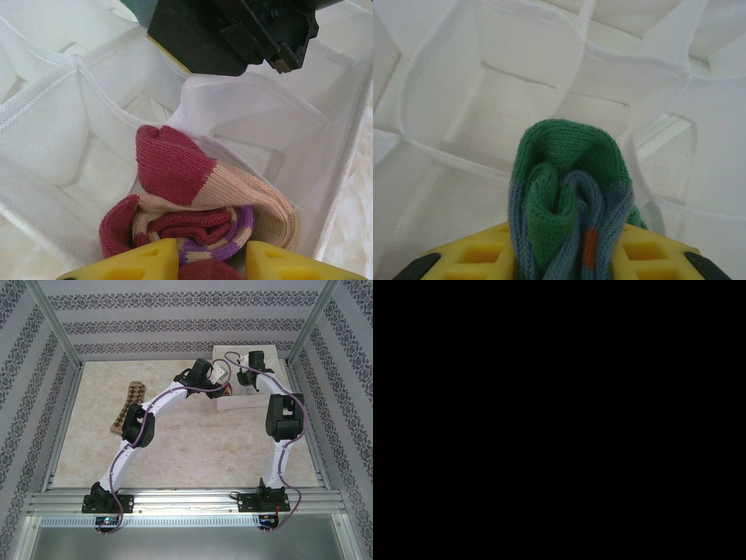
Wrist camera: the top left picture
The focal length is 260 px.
the rolled peach sock near (200, 215) vert. offset from the gripper's centerline, wrist cam = 0.6 cm up.
lateral move to align with the rolled peach sock near (200, 215) = 0.5 cm to the left.
the rolled peach sock near (200, 215) ahead of fingertips along the approach axis = 1.4 cm.
